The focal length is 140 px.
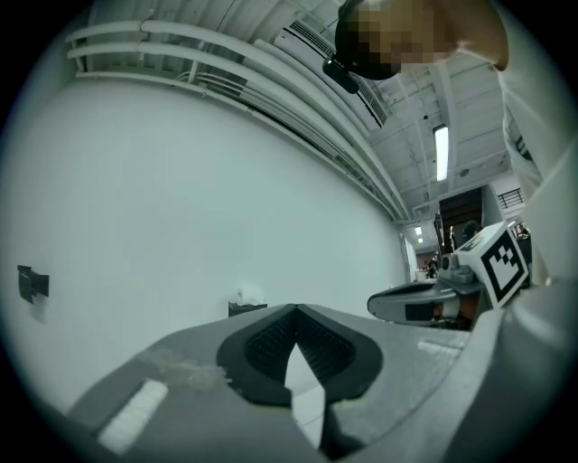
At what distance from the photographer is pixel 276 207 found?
91.3cm

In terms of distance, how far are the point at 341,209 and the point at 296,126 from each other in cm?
99.1

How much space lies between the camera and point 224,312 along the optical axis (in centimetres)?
56.6

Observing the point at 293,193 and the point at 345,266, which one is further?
the point at 345,266

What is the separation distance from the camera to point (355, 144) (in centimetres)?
137.1

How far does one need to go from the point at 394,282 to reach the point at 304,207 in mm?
2500

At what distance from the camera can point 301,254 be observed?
3.102 ft

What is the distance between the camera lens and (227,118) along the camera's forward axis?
0.819 metres

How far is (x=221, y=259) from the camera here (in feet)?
2.053

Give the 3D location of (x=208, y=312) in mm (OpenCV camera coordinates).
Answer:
(-383, 368, 522)

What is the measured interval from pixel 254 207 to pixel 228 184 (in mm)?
209

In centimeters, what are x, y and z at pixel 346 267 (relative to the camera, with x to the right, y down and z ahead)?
(54.2, 33.4, 125.9)

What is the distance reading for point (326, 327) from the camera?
64 millimetres

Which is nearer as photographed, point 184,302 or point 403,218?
point 184,302

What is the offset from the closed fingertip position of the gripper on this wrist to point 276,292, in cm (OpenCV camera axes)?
(-9.2, 29.8, 65.6)

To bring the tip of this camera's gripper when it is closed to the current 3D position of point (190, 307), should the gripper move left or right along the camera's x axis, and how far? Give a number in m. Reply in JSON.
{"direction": "left", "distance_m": 0.457}

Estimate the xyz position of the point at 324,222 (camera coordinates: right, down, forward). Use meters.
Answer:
(0.303, -0.100, 1.203)

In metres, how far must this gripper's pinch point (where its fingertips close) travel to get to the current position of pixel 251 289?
0.643

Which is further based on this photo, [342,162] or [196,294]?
[342,162]

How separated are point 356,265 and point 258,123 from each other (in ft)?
5.612

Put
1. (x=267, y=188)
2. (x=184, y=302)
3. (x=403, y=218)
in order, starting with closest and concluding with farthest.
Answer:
(x=184, y=302)
(x=267, y=188)
(x=403, y=218)

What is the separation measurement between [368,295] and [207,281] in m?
1.678

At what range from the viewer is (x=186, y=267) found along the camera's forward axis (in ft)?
1.698

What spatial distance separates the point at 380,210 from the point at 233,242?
2.875 m

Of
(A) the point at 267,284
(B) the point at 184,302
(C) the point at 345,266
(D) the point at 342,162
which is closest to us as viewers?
(B) the point at 184,302

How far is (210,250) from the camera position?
0.604 m

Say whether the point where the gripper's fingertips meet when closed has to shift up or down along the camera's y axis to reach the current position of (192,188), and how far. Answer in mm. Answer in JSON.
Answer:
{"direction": "up", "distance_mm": 286}
